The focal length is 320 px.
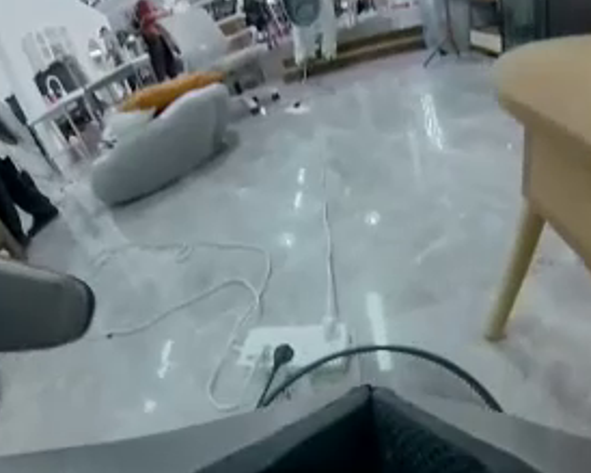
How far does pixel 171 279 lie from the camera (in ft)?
3.337

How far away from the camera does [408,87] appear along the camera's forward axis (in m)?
1.759

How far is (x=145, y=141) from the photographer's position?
4.981ft

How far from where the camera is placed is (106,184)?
63.68 inches

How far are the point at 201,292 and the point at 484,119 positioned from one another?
1.224 m

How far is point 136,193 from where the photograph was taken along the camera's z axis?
1699mm

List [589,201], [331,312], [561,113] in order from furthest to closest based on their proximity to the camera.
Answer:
[331,312]
[589,201]
[561,113]

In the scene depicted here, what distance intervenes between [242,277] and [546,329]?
0.730 meters

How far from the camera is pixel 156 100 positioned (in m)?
1.507

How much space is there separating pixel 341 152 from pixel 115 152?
3.580ft

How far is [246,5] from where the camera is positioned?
3932mm

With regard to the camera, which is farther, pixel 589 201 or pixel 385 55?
pixel 385 55

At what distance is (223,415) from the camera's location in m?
0.584

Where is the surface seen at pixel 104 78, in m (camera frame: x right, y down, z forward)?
(-2.212, -1.713, 3.358)

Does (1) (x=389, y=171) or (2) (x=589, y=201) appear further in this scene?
(1) (x=389, y=171)

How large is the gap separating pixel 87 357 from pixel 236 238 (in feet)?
1.861

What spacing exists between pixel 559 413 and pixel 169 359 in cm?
79.7

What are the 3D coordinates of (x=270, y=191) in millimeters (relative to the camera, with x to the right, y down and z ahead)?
(-96, -170, 1240)

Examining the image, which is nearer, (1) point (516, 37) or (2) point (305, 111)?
(1) point (516, 37)

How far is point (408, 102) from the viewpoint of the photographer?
5.031 feet

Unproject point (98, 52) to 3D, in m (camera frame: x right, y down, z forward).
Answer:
(-3.989, -3.446, 5.642)

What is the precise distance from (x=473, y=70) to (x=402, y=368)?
1.992m

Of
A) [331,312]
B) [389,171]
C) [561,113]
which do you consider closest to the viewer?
[561,113]
